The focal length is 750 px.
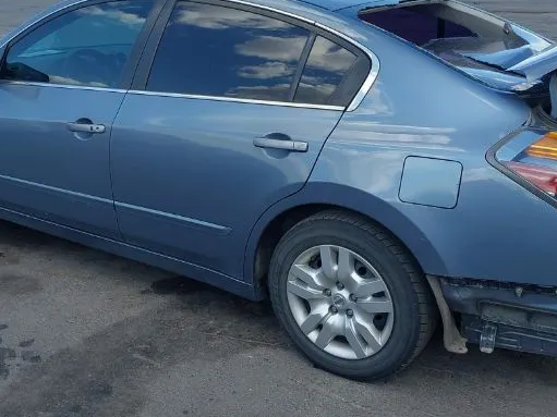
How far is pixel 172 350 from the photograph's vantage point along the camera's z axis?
3476 mm

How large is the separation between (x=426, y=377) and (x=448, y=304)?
50 cm

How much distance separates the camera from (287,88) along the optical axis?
3.20m

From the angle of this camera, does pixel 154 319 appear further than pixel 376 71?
Yes

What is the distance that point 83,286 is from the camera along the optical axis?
13.6 feet

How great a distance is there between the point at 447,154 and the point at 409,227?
31 centimetres

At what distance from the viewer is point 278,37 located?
329 cm

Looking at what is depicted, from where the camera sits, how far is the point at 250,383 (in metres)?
3.22

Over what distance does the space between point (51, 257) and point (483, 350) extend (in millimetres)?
2706

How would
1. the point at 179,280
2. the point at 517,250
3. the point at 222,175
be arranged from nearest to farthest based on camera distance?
the point at 517,250
the point at 222,175
the point at 179,280

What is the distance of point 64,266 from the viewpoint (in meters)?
4.41

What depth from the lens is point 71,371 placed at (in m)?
3.29

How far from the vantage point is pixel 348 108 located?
3026 mm

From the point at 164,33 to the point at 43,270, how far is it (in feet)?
5.35

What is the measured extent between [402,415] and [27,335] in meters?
1.80

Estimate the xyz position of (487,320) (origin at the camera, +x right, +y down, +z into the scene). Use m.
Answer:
(0.78, 0.42, 2.87)

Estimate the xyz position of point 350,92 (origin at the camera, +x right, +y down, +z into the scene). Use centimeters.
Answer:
(29, -47, 305)

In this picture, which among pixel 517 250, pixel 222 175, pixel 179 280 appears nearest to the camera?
pixel 517 250

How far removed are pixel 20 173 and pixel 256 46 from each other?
1623 mm

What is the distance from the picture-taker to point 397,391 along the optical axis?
10.4 feet

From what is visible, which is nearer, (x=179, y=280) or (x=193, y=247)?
(x=193, y=247)

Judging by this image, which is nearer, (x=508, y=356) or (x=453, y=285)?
(x=453, y=285)

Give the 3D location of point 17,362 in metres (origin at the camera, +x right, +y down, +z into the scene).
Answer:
(-1.16, 0.69, 3.36)
